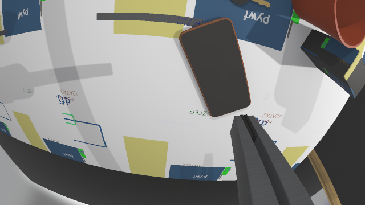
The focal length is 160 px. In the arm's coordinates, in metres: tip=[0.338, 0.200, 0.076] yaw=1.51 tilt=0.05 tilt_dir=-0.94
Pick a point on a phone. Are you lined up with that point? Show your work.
Phone: at (217, 65)
Spot straight below the gripper: (216, 65)
Offset right in the picture ≈ 0.002 m
Offset up in the picture ≈ -0.001 m
Picture right, in the arm's axes = (cos(yaw), sin(yaw)) = (cos(1.51), sin(1.51)) = (0.061, 0.998)
Picture up, in the arm's axes = (-sin(yaw), cos(yaw)) = (-0.998, 0.061)
Move = offset right * picture right + offset up * picture up = 0.002 * (0.061, 0.998) + (-0.001) * (-0.998, 0.061) = (0.001, 0.002) m
New position = tip + move = (0.338, 0.200) + (0.001, 0.002) = (0.339, 0.202) m
Distance to move = sqrt(0.001^2 + 0.002^2) = 0.002 m
Lined up (within 0.02 m)? 0.002 < 0.02, so yes
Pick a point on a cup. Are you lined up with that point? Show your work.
Cup: at (327, 20)
Spot straight below the gripper: (216, 65)
Offset right in the picture ≈ 0.100 m
Offset up in the picture ≈ 0.092 m
Picture right, in the arm's axes = (cos(yaw), sin(yaw)) = (cos(1.51), sin(1.51)) = (0.061, 0.998)
Picture up, in the arm's axes = (-sin(yaw), cos(yaw)) = (-0.998, 0.061)
Move = offset right * picture right + offset up * picture up = 0.100 * (0.061, 0.998) + 0.092 * (-0.998, 0.061) = (-0.086, 0.105) m
New position = tip + move = (0.338, 0.200) + (-0.086, 0.105) = (0.252, 0.305) m
Distance to move = sqrt((-0.086)^2 + 0.105^2) = 0.136 m
Lined up (within 0.02 m)? 0.136 >= 0.02, so no
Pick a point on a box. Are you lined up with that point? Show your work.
Box: at (336, 61)
Spot straight below the gripper: (216, 65)
Offset right in the picture ≈ 0.141 m
Offset up in the picture ≈ 0.050 m
Picture right, in the arm's axes = (cos(yaw), sin(yaw)) = (cos(1.51), sin(1.51)) = (0.061, 0.998)
Picture up, in the arm's axes = (-sin(yaw), cos(yaw)) = (-0.998, 0.061)
Move = offset right * picture right + offset up * picture up = 0.141 * (0.061, 0.998) + 0.050 * (-0.998, 0.061) = (-0.041, 0.144) m
New position = tip + move = (0.338, 0.200) + (-0.041, 0.144) = (0.297, 0.344) m
Distance to move = sqrt((-0.041)^2 + 0.144^2) = 0.150 m
Lined up (within 0.02 m)? 0.150 >= 0.02, so no
